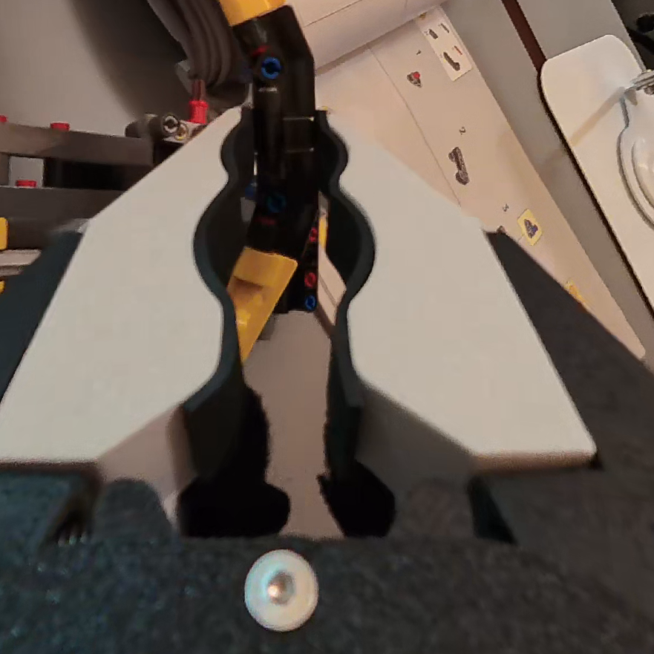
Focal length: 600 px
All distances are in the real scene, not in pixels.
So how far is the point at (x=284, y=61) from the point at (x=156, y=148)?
Best guess: 0.065 metres.

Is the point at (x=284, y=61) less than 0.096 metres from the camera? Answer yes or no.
no

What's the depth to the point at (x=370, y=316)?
Estimated at 0.083 metres.

